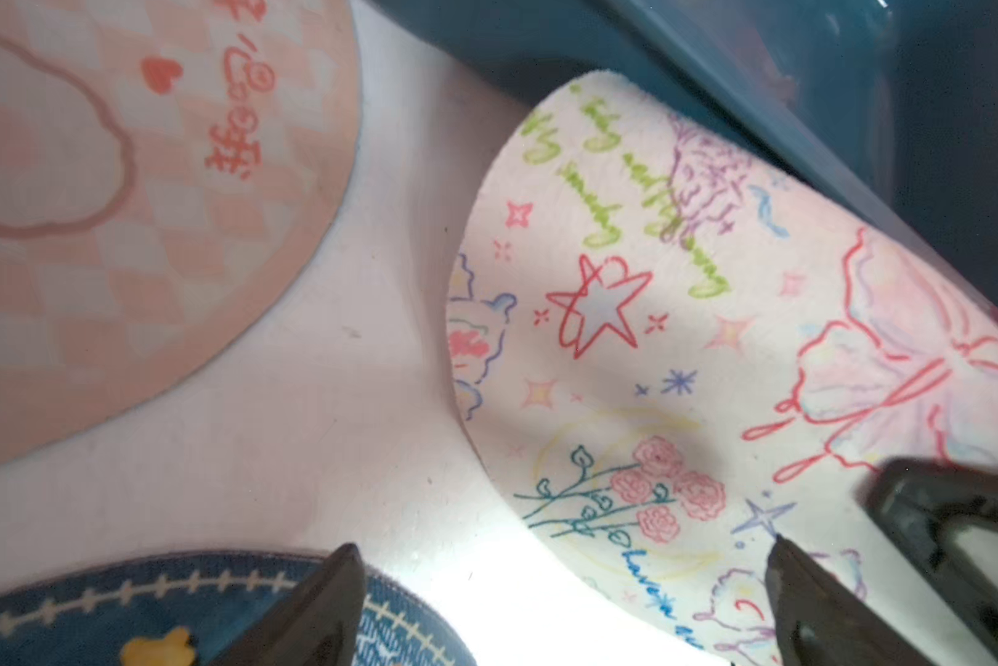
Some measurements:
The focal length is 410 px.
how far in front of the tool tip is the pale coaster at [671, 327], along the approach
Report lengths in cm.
2.8cm.
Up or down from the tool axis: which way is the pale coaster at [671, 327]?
Up.
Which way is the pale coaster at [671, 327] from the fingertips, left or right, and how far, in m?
Right by 0.027m.
